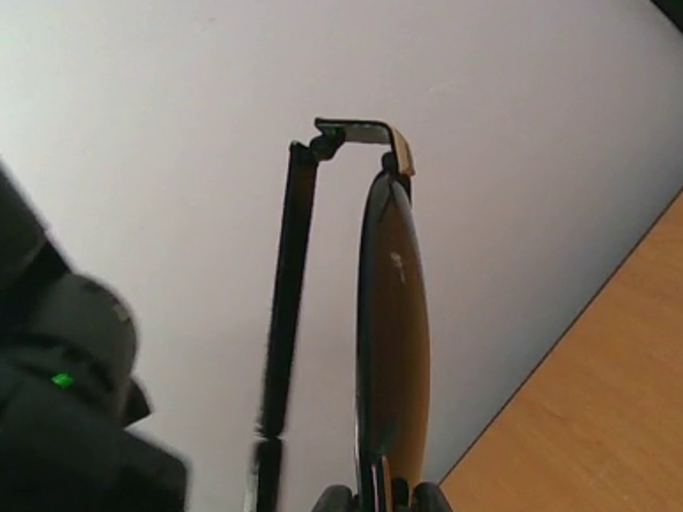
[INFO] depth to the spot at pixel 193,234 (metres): 0.698
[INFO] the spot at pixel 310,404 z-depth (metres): 0.739
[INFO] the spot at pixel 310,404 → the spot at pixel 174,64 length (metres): 0.369
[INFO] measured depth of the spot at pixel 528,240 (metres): 0.735
